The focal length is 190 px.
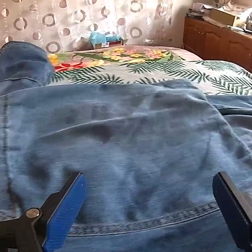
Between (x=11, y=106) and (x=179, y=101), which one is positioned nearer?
(x=11, y=106)

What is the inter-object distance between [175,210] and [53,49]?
204.2 cm

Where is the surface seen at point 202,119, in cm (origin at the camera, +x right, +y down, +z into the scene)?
(9.6, -0.8, 22.6)

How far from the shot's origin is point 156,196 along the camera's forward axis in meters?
0.154

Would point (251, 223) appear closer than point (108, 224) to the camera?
Yes

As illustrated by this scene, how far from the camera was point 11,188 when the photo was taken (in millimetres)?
139

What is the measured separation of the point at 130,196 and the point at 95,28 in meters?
1.992

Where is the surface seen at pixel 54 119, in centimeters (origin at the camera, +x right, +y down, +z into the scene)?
(-8.2, -0.8, 20.4)

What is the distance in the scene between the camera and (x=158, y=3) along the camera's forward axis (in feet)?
5.688

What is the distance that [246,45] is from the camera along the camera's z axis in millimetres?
1224

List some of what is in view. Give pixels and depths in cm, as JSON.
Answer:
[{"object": "bed", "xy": [231, 80], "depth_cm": 39.1}]

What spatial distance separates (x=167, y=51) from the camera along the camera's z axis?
4.438 ft

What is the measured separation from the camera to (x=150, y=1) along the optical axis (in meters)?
1.712

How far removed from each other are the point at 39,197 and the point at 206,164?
160 millimetres

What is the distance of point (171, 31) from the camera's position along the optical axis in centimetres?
196.9

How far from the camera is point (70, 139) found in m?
0.190

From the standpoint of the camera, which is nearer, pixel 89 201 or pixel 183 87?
pixel 89 201

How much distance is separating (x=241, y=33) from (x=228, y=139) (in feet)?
5.180
